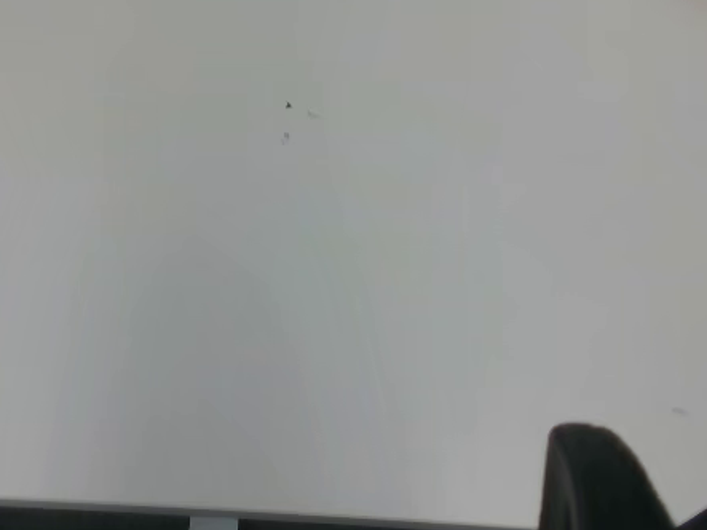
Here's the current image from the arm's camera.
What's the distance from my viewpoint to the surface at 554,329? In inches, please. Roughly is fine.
20 inches
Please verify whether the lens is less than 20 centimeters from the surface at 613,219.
no
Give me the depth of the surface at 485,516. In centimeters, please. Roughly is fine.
46 centimeters
